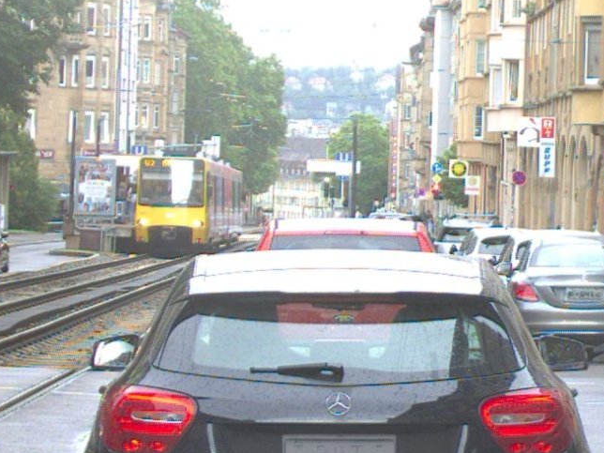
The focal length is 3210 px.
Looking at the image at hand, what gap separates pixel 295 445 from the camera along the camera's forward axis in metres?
10.3

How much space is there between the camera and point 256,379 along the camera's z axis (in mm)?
10381

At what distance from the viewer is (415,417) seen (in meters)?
10.3

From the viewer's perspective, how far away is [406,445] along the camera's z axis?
10.3 metres
